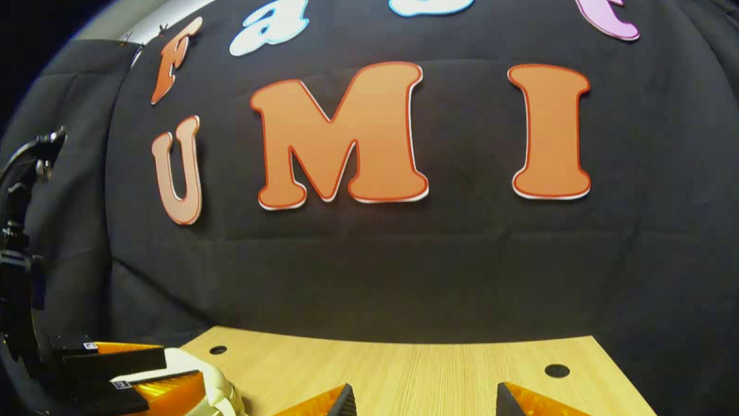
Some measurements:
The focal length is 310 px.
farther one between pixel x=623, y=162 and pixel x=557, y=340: pixel x=557, y=340
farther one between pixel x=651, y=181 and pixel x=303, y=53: pixel x=303, y=53
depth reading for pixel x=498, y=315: 558mm
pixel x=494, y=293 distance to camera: 551mm
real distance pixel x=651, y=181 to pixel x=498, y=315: 475mm
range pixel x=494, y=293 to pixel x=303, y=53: 718mm
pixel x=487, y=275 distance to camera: 547mm
